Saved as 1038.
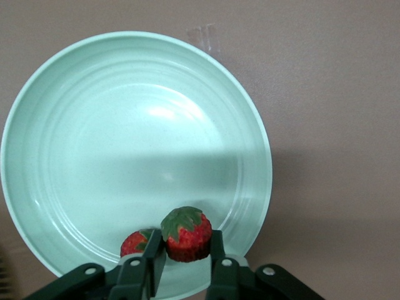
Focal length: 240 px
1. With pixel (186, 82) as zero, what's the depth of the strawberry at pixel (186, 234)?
-3.7 cm.
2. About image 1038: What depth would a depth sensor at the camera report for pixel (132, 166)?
19.3 cm.
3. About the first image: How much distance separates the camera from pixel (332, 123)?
18.2 cm.
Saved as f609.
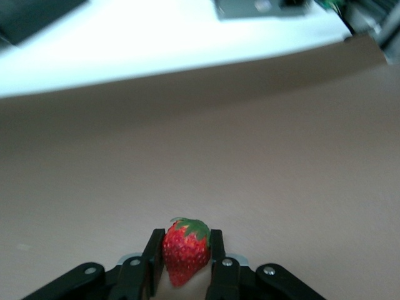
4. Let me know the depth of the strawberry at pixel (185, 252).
14.0 cm.
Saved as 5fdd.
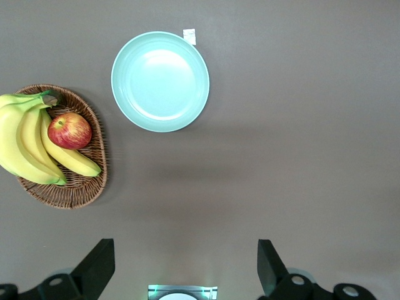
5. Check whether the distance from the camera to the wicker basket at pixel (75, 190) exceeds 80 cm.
No.
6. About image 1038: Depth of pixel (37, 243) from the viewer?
18.5 cm.
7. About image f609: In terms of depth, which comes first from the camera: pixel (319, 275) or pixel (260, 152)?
Pixel (319, 275).
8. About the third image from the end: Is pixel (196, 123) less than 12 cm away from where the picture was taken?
No.
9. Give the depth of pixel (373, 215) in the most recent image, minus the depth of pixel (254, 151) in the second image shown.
41.4 cm.
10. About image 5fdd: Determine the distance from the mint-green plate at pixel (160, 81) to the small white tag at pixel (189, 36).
10.6 cm.
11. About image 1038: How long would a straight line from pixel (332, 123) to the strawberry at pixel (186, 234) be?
13.5 cm.
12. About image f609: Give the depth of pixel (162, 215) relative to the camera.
17.9 cm.
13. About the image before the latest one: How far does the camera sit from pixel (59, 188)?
18.5 cm.
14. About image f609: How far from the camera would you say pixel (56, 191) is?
18.3 cm.
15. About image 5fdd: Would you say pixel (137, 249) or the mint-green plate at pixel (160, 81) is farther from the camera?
Pixel (137, 249).
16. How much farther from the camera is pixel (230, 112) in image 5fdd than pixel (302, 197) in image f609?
34.4 cm.
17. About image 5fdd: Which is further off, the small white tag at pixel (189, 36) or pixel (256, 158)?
Pixel (256, 158).
